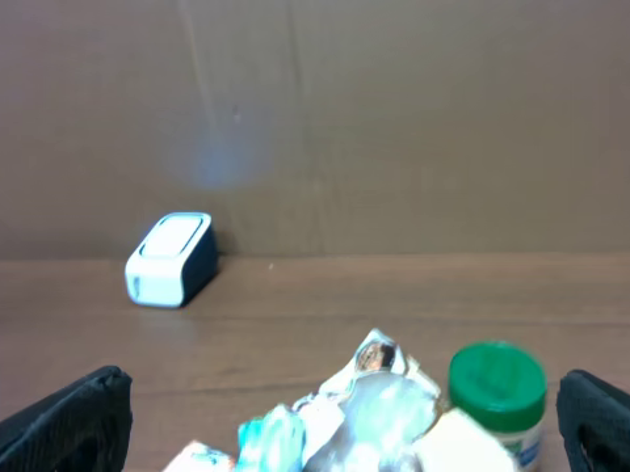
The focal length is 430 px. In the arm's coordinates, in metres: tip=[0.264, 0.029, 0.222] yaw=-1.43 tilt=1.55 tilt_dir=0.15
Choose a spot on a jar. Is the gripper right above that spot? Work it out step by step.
Jar: pixel (496, 374)
Spot straight below the gripper: below the picture
Gap right in the picture ≈ 0.082 m
Gap up in the picture ≈ 0.155 m
Picture right, in the arm's axes = (cos(yaw), sin(yaw)) = (cos(-1.43), sin(-1.43)) = (0.140, -0.990)
Picture up, in the arm's axes = (-sin(yaw), cos(yaw)) = (0.990, 0.140)
Move = gap right * picture right + gap up * picture up = 0.082 * (0.140, -0.990) + 0.155 * (0.990, 0.140) = (0.165, -0.059) m
Target = tip + move = (0.264, 0.029) + (0.165, -0.059) = (0.429, -0.030) m
Distance to move = sqrt(0.165^2 + (-0.059)^2) = 0.175 m
Lined up (within 0.02 m)? 0.175 >= 0.02, so no
